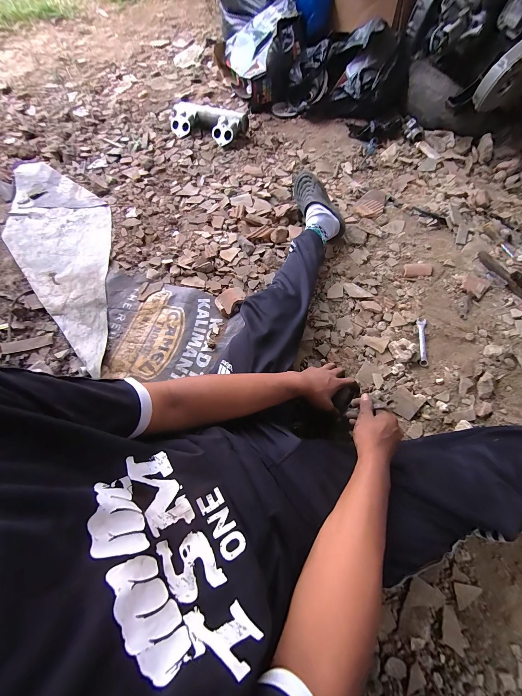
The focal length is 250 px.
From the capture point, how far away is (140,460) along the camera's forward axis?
28.7 centimetres

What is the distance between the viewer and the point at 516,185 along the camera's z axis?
1.037 metres

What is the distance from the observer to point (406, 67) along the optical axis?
1.145m

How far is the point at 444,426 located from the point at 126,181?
56.55 inches

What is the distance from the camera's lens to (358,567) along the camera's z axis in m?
0.292

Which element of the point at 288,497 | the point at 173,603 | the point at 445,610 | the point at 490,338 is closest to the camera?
the point at 173,603

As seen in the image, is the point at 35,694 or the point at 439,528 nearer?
the point at 35,694

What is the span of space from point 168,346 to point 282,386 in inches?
16.20

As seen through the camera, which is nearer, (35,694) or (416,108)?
(35,694)

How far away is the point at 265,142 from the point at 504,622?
5.567 ft

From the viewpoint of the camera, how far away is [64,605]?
149mm

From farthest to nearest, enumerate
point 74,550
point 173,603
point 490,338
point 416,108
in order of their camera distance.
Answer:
1. point 416,108
2. point 490,338
3. point 173,603
4. point 74,550

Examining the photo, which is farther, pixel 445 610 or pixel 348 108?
pixel 348 108

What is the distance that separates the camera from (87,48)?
4.714 feet

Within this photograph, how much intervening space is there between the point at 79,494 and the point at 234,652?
0.167 metres

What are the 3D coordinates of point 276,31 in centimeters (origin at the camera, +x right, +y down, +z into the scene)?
(6.8, -143.3, 112.2)

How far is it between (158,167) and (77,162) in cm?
36.5

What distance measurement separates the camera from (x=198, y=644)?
179mm

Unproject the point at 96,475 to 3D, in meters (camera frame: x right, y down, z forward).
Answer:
(-0.160, 0.124, 0.241)

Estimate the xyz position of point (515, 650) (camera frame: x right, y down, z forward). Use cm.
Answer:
(48.0, 57.1, 46.7)

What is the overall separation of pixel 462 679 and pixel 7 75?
2766mm

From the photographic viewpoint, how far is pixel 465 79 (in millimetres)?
1020

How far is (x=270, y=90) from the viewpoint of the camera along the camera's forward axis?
1.208 m
